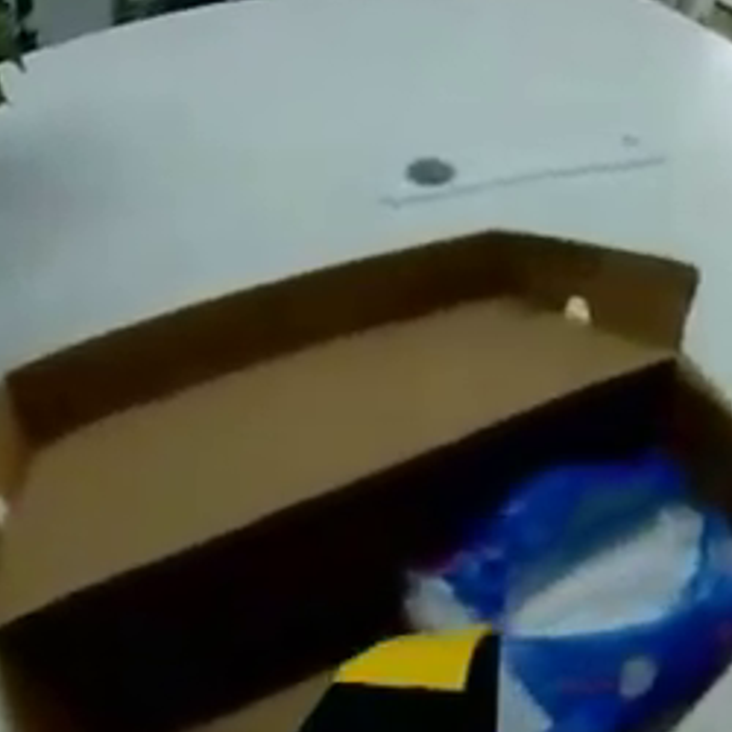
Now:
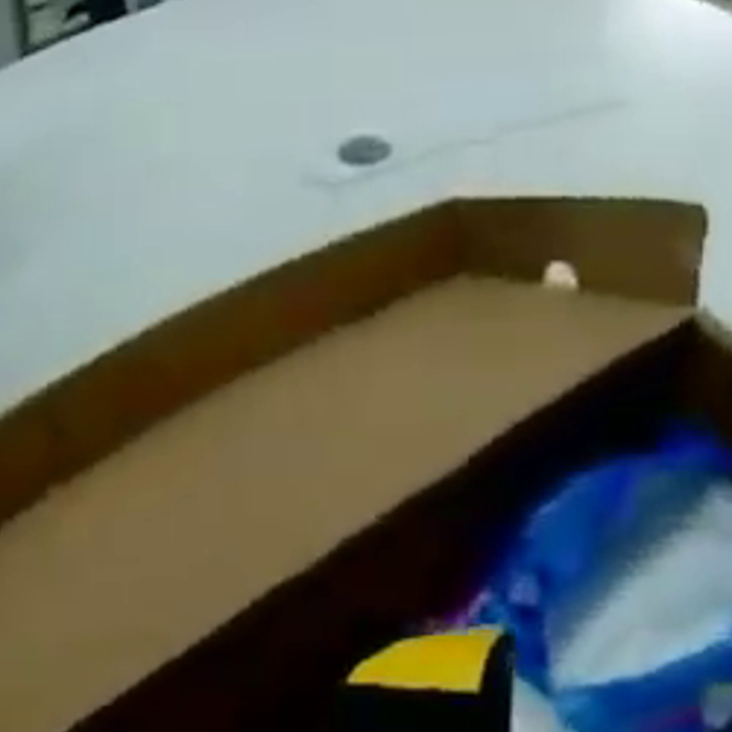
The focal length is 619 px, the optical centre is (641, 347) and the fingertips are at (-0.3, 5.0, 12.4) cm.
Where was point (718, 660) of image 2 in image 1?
[640, 640]
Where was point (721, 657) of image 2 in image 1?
[643, 638]
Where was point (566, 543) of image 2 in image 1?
[535, 524]
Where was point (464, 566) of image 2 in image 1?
[449, 527]
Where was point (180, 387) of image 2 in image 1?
[239, 351]
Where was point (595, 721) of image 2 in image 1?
[532, 672]
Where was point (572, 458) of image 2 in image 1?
[552, 456]
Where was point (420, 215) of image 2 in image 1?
[464, 240]
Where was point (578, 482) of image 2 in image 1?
[554, 477]
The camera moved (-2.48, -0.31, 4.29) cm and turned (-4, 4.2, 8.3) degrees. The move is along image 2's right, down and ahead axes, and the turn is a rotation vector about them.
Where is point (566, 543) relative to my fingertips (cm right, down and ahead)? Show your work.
Same point in image 1: (535, 524)
Lens distortion: small
Without the rotation = (535, 524) rotated by (4, -4.2, -8.3) degrees = (514, 497)
Parallax in x = 514 - 566 = -52 px
Pixels from centre = 514 - 641 = -127 px
Depth = (focal length · move right - pixels from centre · move ahead) / parallax = (619 · (-2.48) - (-127) · 4.29) / (-52) = (-1535.12 - (-544.83)) / (-52) = -990.29 / (-52) = 19.0 cm
Right of the camera ≈ -2.4 cm
Down from the camera ≈ 6.3 cm
Offset = (right, down, depth) - fingertips = (-2.4, 6.3, 19.0) - (-0.3, 5.0, 12.4) = (-2.1, 1.3, 6.6) cm
Is that point where the fingertips would close? no
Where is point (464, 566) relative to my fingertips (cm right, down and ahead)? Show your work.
Same point in image 1: (449, 527)
Lens distortion: large, but it mostly cancels out here
Without the rotation = (449, 527) rotated by (4, -4.2, -8.3) degrees = (428, 514)
Parallax in y = 514 - 566 = -52 px
Pixels from centre = 514 - 347 = 167 px
Depth = (focal length · move down - pixels from centre · move ahead) / parallax = (619 · (-0.31) - 167 · 4.29) / (-52) = (-191.89 - 716.43) / (-52) = -908.32 / (-52) = 17.5 cm
Right of the camera ≈ -5.4 cm
Down from the camera ≈ 6.7 cm
Offset = (right, down, depth) - fingertips = (-5.4, 6.7, 17.5) - (-0.3, 5.0, 12.4) = (-5.1, 1.7, 5.1) cm
Is that point where the fingertips would close? no
